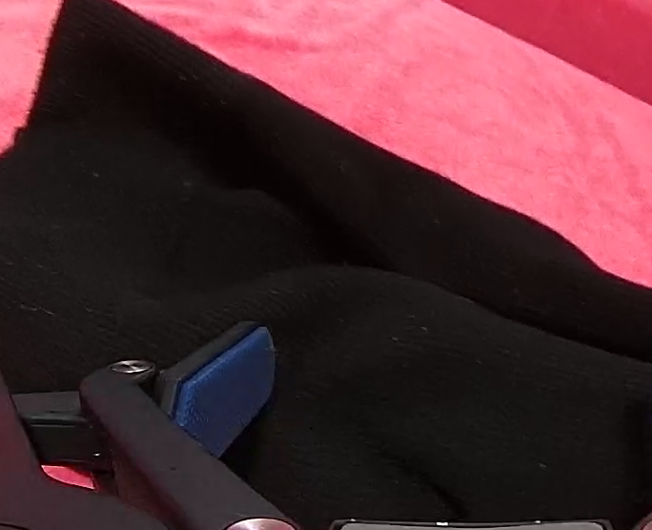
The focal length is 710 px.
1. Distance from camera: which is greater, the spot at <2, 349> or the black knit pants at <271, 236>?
the black knit pants at <271, 236>
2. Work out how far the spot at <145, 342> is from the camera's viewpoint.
148 mm
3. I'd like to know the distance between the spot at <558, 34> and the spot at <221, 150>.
688 mm
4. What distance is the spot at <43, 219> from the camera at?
171 mm
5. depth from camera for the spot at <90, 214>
179 mm
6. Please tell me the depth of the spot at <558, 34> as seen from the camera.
774 mm
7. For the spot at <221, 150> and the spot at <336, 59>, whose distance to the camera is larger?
the spot at <336, 59>
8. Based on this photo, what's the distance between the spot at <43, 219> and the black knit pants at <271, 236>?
63 mm
